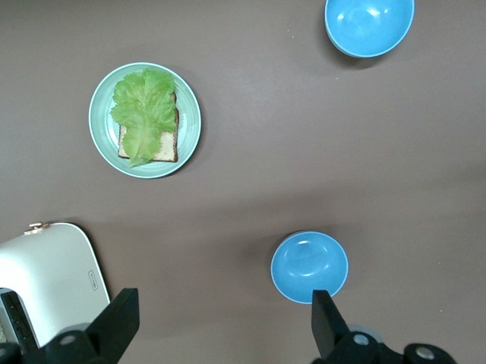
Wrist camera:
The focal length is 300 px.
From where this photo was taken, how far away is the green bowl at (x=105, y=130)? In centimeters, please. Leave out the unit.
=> 52.3
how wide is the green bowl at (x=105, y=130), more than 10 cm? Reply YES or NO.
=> YES
